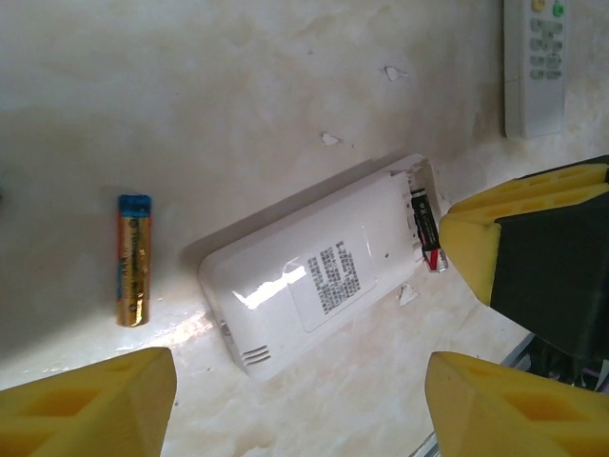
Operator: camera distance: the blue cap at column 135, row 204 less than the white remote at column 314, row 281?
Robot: Yep
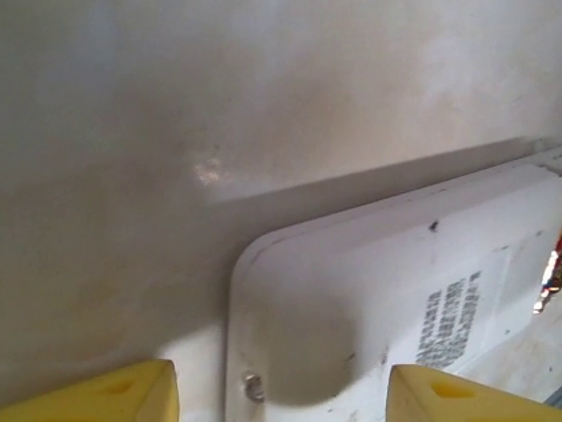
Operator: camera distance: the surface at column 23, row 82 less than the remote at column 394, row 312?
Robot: Yep
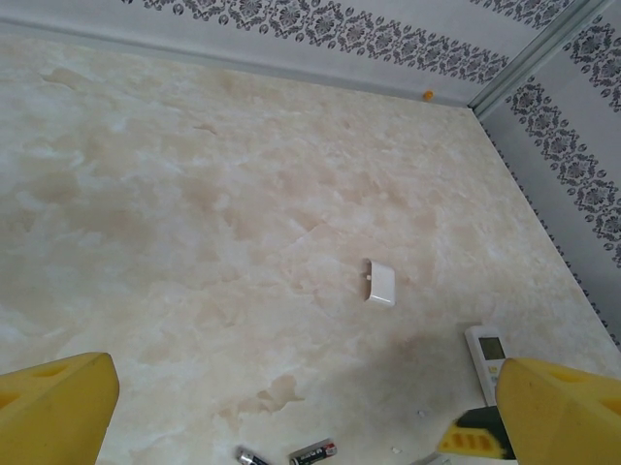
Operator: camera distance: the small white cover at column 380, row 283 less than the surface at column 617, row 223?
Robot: Yep
